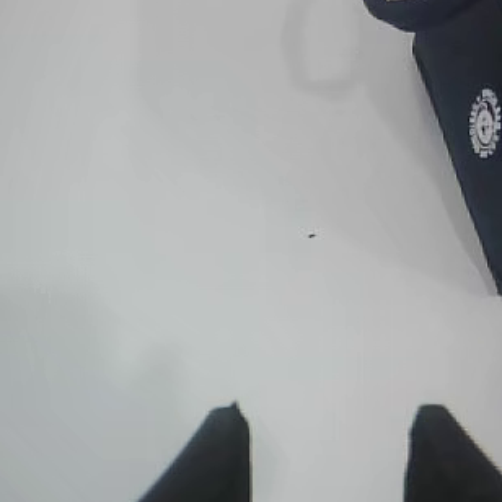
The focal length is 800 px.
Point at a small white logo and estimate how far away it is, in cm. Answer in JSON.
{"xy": [486, 123], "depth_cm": 39.8}
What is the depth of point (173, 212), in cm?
45.9
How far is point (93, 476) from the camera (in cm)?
36.5
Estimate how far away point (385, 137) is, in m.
0.487
